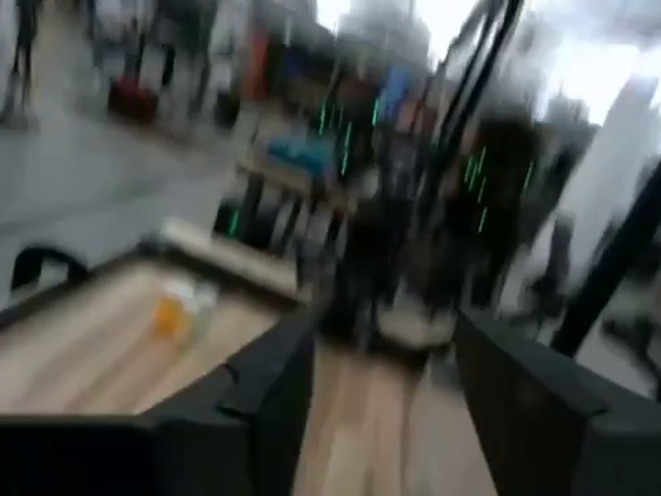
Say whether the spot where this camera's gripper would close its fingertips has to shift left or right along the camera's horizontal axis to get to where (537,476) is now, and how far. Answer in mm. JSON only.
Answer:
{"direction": "right", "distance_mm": 17}

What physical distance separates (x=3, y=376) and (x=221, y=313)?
30.6 cm

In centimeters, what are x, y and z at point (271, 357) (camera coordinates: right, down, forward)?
(-1.0, 1.9, 7.7)

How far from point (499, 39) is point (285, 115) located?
3.709 m

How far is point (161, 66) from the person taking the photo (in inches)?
203.39

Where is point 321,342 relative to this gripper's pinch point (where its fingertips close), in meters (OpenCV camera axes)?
(-0.030, 0.141, 0.655)

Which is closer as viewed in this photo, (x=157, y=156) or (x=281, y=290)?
(x=281, y=290)

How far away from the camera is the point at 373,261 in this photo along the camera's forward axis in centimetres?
71.3

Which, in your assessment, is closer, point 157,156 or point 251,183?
point 251,183

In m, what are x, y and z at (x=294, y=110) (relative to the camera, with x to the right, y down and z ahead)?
(-0.413, -1.575, 5.164)

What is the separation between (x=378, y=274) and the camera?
28.40 inches

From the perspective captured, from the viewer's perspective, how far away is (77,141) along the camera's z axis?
3871 mm

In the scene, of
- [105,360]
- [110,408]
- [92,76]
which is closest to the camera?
[110,408]

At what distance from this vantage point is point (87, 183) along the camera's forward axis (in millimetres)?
3167

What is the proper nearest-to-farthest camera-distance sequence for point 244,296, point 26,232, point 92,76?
point 244,296, point 26,232, point 92,76

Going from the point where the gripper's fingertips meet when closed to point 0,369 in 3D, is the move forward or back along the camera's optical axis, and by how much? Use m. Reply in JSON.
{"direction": "forward", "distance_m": 0.379}

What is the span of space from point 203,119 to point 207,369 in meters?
5.213

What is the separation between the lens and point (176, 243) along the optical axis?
0.867 meters

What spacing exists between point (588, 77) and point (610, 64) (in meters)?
0.231

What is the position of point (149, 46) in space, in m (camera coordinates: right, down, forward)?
(-2.040, -2.280, 5.126)

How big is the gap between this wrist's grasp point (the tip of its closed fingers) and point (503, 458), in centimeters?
3.8

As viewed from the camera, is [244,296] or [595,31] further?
[595,31]

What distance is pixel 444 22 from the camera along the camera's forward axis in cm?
450.3

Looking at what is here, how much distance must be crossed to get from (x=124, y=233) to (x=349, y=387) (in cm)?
240.9

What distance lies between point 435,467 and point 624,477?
60.0cm

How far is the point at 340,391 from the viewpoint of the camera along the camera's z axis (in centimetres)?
65.9

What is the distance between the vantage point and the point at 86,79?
5.183 m
